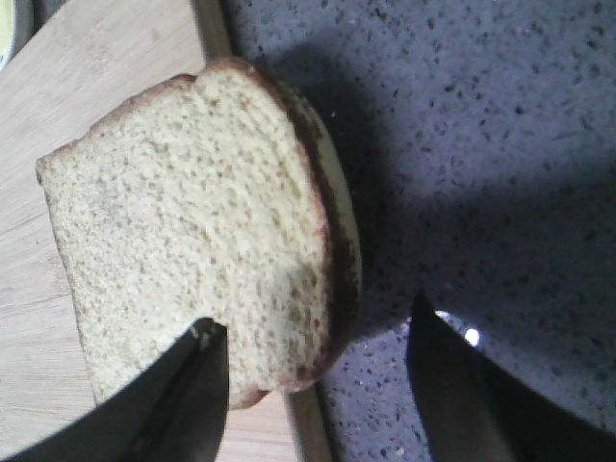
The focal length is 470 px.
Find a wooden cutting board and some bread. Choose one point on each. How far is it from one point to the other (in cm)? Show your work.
Wooden cutting board: pixel (99, 52), depth ≈ 20.9 cm
Bread: pixel (199, 204), depth ≈ 15.4 cm
Gap in the image plane ≈ 8.8 cm
Depth gap = 20.9 - 15.4 = 5.5 cm
Distance = √(gap in the image plane² + depth gap²) = √(8.8² + 5.5²) = 10.4 cm
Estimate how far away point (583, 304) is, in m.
0.123
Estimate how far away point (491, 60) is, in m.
0.131
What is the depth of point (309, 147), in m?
0.130
